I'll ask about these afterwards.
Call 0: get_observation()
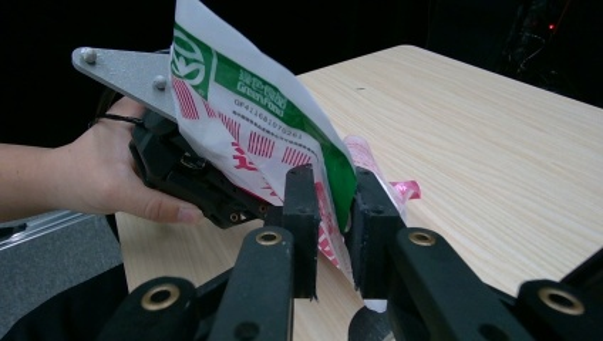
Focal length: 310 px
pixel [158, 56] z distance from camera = 13.8 centimetres
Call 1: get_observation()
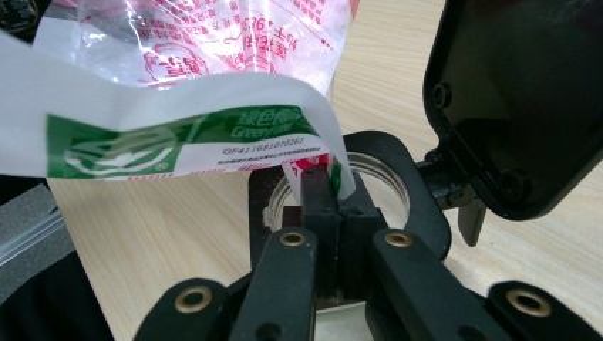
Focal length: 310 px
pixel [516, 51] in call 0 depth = 164.0 centimetres
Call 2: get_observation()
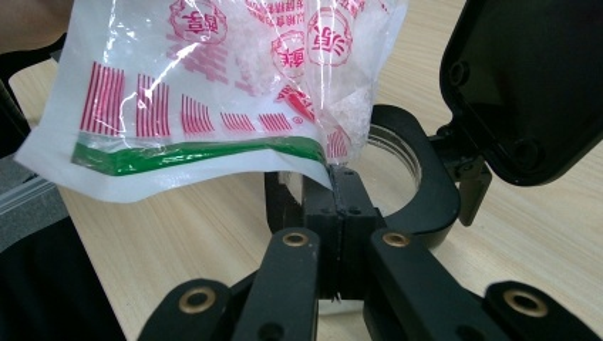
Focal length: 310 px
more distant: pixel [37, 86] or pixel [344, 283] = Pixel [37, 86]
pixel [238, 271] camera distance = 19.2 centimetres
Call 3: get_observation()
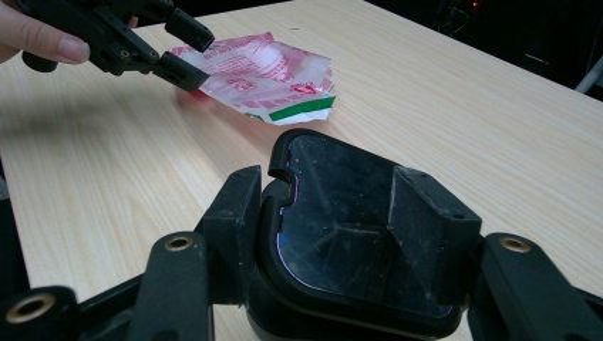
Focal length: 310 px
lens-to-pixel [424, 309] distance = 8.9 centimetres
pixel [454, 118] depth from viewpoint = 34.2 centimetres
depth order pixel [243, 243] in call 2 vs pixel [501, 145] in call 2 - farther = Pixel [243, 243] in call 2
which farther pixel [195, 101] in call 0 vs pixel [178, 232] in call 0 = Pixel [178, 232] in call 0
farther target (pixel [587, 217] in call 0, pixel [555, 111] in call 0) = Pixel [555, 111] in call 0
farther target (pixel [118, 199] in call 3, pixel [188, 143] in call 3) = Pixel [188, 143] in call 3
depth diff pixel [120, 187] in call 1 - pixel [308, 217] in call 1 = 20.2 centimetres
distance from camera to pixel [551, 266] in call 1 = 17.1 centimetres
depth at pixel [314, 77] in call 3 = 28.1 centimetres
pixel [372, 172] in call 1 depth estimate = 14.5 centimetres
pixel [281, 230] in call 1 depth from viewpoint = 7.7 centimetres
